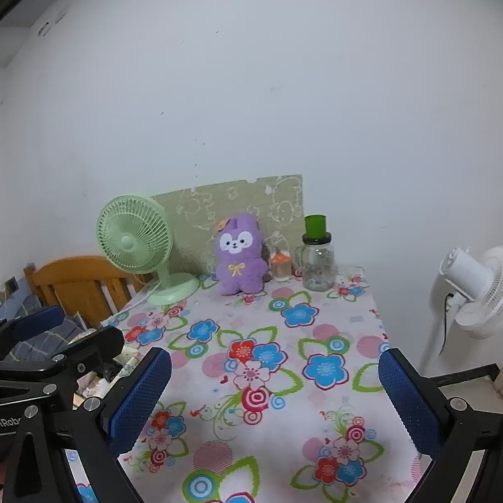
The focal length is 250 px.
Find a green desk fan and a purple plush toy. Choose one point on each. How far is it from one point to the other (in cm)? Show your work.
Green desk fan: at (134, 233), depth ≈ 52.8 cm
Purple plush toy: at (240, 265), depth ≈ 64.9 cm
Gap across the image ≈ 25.8 cm
Depth gap = 64.9 − 52.8 = 12.1 cm
Total distance = √(gap across the image² + depth gap²) = √(25.8² + 12.1²) = 28.5 cm
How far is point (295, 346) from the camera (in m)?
0.47
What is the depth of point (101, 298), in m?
0.91
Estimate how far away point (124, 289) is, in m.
0.87
